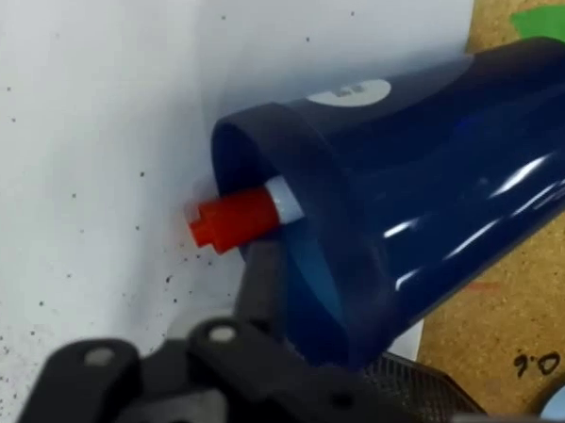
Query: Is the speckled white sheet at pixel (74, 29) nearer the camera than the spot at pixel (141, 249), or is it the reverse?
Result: The speckled white sheet at pixel (74, 29).
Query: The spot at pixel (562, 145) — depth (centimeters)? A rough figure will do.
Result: ~21 centimeters.
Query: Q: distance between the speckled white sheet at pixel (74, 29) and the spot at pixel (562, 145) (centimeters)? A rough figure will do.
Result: ~15 centimeters.
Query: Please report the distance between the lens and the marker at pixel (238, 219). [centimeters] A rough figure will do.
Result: ~22 centimeters.
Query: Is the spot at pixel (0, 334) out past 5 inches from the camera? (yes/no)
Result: Yes.
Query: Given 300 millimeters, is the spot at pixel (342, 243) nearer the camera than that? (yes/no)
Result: Yes.
